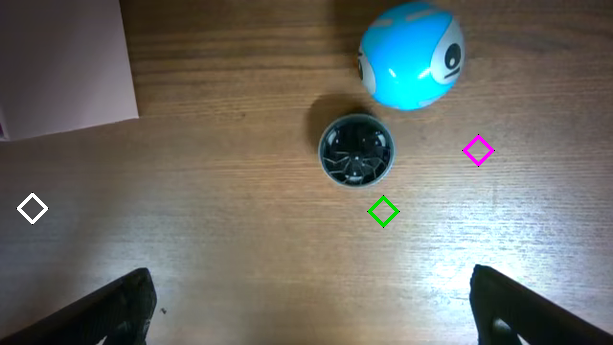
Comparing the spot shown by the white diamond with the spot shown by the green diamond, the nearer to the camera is the spot shown by the green diamond.
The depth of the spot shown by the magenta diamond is 22.9 cm.
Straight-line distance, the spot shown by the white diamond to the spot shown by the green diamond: 32.3 cm.
